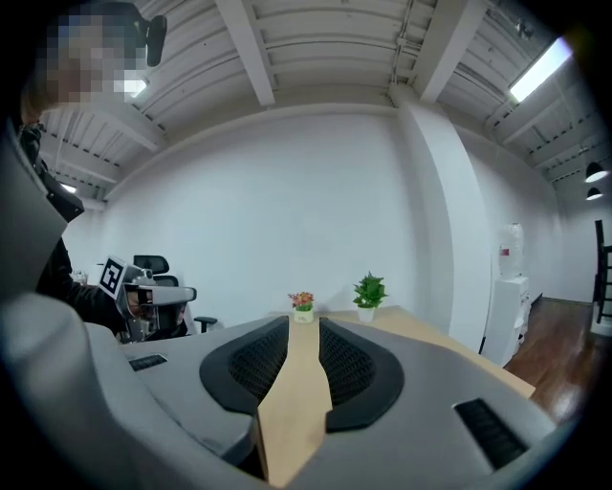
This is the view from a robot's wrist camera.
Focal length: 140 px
Estimate the camera's range to the spot at (395, 172).
=> Its depth is about 1.29 m.
Please verify whether the lens is less than 0.5 m from the spot at (428, 239). (yes/no)
=> no
Check whether the spot at (278, 132) lies at a greater depth than the spot at (348, 294). (yes/no)
=> yes
